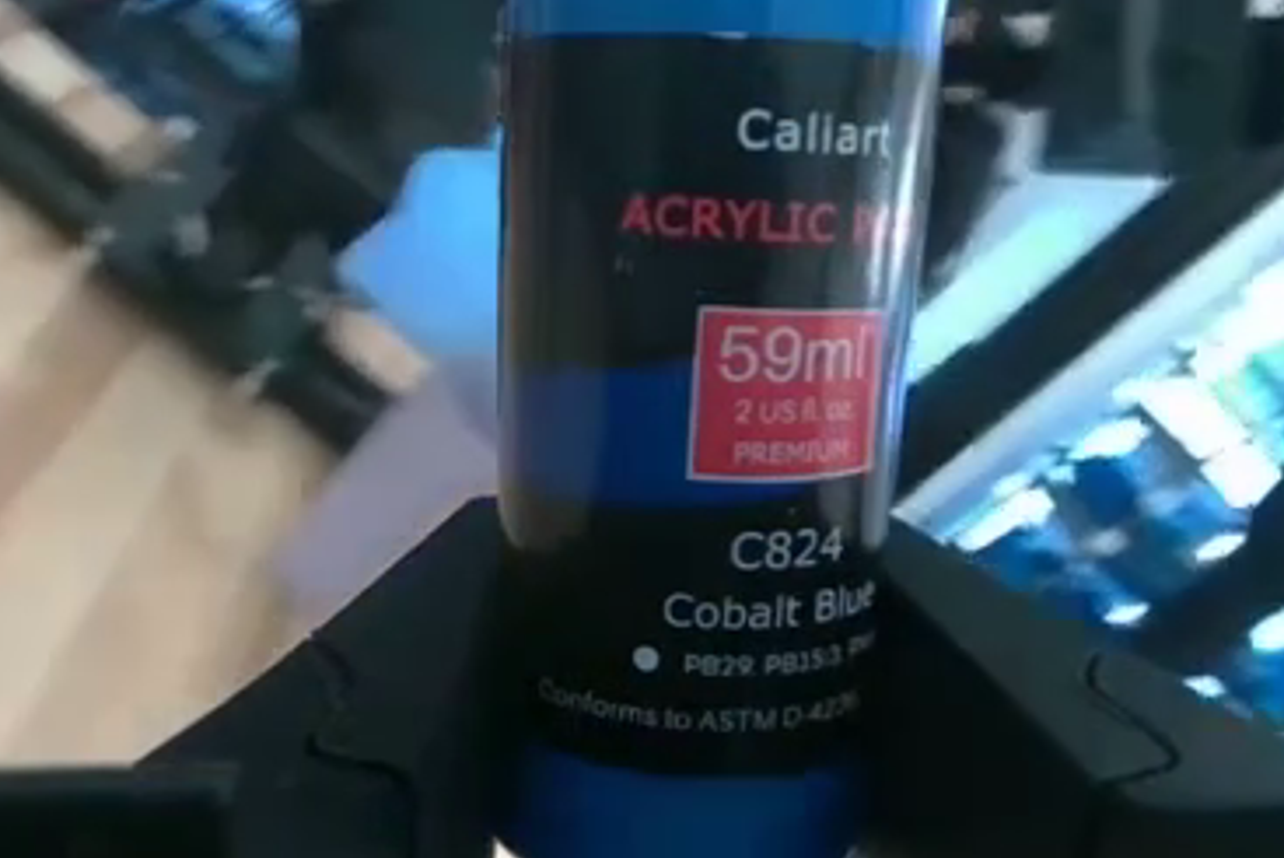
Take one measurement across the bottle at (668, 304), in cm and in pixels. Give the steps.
Physical size ~ 3.1 cm
Edges: (500, 301), (909, 310)
Size in the image = sqrt((909 - 500)**2 + (310 - 301)**2) = 409 px
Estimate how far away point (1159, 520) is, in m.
4.43
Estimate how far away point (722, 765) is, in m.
0.08
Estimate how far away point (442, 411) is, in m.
0.50
